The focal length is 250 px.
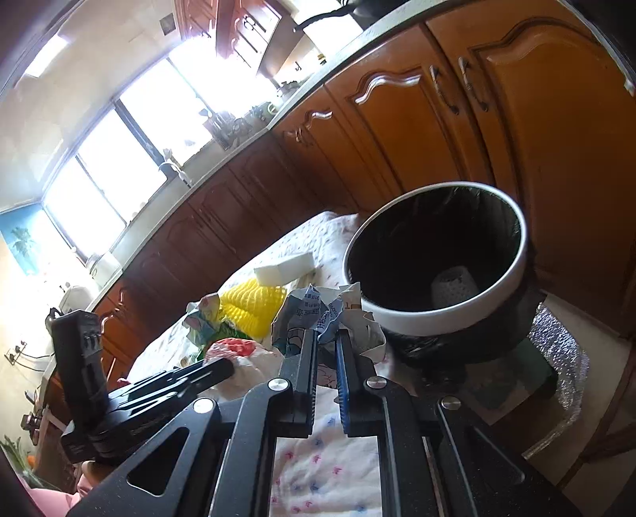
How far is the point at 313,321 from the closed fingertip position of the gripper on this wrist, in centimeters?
1.6

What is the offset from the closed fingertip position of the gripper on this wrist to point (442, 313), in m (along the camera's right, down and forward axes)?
(0.082, -0.008, 0.026)

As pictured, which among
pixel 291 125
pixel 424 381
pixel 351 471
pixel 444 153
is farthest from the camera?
pixel 291 125

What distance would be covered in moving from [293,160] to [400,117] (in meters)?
1.077

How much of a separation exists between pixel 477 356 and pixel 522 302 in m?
0.061

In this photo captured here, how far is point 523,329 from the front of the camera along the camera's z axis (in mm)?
167

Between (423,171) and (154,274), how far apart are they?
5.470 ft

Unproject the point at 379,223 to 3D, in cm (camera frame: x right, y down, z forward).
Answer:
(7.2, -6.2, 30.3)

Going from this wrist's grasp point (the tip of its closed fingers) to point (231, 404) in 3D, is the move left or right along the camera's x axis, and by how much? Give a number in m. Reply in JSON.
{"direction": "left", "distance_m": 0.032}

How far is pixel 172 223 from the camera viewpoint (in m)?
1.346

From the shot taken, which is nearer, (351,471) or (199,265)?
(351,471)

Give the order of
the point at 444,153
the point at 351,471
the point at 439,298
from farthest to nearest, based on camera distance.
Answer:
the point at 444,153 > the point at 439,298 > the point at 351,471

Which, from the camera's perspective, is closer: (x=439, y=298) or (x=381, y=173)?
(x=439, y=298)

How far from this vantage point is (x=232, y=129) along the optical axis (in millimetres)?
1544

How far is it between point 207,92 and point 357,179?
5.900 ft

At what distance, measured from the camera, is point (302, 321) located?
144 millimetres

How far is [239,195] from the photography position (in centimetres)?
145.8

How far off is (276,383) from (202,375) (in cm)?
15.2

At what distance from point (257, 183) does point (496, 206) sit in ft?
4.884

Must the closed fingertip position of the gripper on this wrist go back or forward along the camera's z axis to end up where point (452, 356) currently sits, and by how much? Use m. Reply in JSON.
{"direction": "forward", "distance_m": 0.040}

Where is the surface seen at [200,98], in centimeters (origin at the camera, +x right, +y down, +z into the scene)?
(-110.0, -155.7, 157.0)

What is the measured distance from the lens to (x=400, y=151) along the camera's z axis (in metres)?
0.619

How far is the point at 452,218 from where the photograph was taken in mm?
282

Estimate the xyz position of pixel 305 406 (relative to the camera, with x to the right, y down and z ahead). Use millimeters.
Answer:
(-6, 44, 72)

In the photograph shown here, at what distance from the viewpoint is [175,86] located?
1.442m

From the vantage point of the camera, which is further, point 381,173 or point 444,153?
point 381,173

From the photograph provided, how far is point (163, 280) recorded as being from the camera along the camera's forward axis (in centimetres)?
143.4
